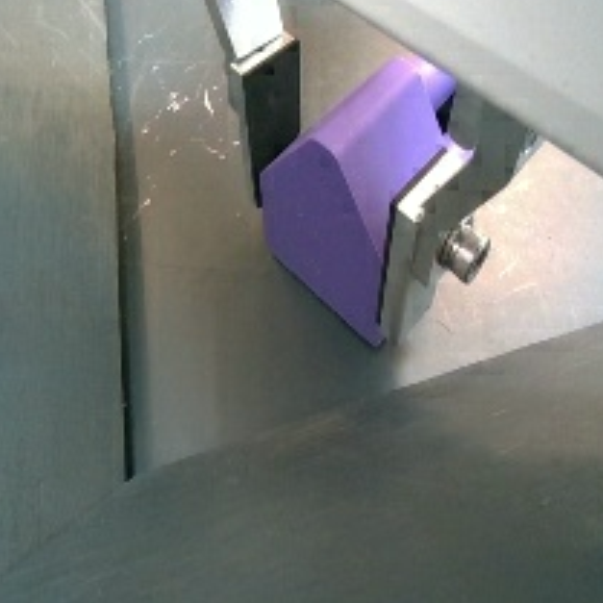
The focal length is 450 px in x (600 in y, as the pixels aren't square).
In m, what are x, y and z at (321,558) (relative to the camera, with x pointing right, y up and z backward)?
(0.003, -0.031, -0.071)

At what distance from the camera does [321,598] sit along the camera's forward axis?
6.2 centimetres

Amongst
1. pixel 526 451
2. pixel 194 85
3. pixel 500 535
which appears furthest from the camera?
pixel 194 85

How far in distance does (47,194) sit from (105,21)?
10.3cm

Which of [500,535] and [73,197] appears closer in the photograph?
[500,535]

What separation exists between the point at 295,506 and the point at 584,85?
0.072 meters

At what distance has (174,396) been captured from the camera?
0.145 meters

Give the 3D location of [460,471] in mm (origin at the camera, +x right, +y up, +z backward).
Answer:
(31, -25, -85)

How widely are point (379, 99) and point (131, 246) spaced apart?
10.0 cm

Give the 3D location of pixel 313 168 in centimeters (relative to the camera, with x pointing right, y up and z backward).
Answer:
(0.3, 2.9, -13.3)

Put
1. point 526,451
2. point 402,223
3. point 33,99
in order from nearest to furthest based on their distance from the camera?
point 526,451, point 402,223, point 33,99

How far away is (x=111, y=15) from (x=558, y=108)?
0.242 metres

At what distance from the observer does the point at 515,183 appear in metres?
0.186

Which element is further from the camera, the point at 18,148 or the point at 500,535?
the point at 18,148

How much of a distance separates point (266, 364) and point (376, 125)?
0.066 meters

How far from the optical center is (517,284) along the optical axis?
163 millimetres

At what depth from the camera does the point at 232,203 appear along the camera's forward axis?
0.182 m

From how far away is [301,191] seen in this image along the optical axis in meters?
0.142

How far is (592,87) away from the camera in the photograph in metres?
0.061

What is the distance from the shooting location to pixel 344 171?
0.125 meters

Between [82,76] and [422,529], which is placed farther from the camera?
[82,76]

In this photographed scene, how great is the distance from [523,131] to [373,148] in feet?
0.157

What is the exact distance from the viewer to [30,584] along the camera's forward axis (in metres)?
0.087
